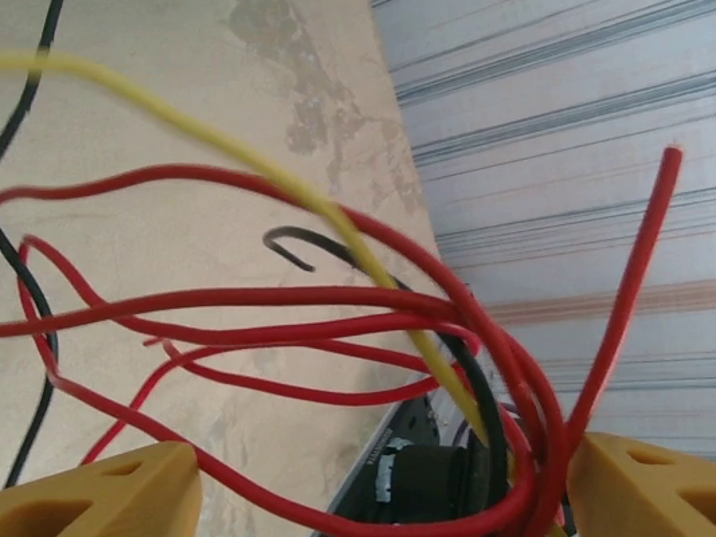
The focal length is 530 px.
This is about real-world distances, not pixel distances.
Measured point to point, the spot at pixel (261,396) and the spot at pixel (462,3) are 46.9 cm apart.
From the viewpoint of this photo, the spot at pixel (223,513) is 28.5 cm away.
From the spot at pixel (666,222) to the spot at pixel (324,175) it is 39.0 cm.
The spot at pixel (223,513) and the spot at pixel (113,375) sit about 10.3 cm from each other.
